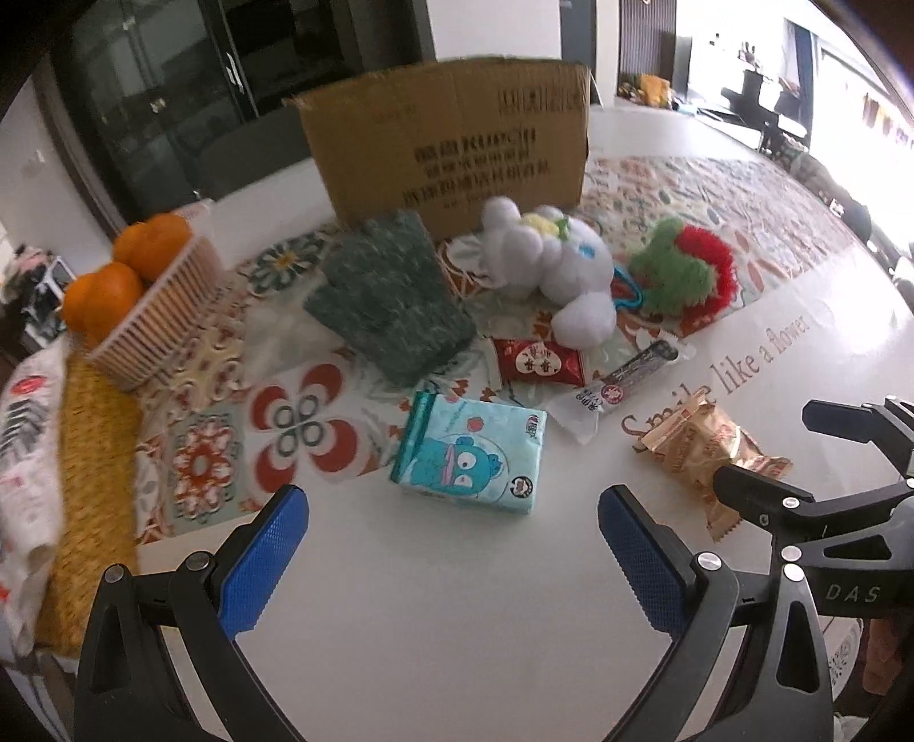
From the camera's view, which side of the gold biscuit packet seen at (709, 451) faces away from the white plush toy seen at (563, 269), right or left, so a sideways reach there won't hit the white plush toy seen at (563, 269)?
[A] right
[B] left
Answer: A
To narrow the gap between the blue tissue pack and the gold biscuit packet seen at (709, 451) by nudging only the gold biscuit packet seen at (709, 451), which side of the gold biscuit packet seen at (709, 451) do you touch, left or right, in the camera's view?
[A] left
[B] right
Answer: B
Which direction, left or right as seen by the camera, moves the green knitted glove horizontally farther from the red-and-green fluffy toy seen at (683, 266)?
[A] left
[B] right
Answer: A
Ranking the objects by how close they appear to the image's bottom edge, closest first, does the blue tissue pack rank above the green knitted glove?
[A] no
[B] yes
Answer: B
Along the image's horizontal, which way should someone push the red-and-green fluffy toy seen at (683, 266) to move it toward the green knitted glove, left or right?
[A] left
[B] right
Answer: A
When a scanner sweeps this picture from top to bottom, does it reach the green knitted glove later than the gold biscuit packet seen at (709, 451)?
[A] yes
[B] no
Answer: B
